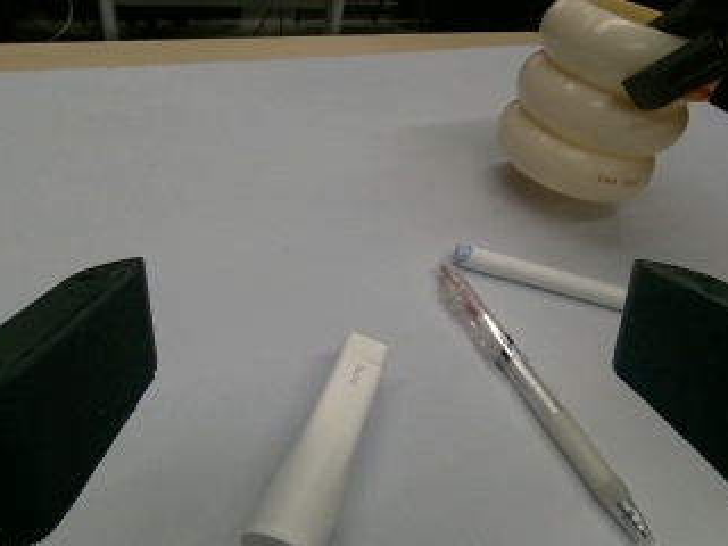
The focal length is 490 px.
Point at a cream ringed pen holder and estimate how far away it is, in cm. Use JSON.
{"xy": [581, 142], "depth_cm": 28.3}
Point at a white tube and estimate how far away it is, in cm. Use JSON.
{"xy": [303, 494], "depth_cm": 15.3}
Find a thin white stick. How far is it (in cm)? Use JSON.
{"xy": [474, 258], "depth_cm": 27.2}
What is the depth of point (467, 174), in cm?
35.3
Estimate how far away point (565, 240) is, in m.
0.317
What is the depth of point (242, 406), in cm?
19.4
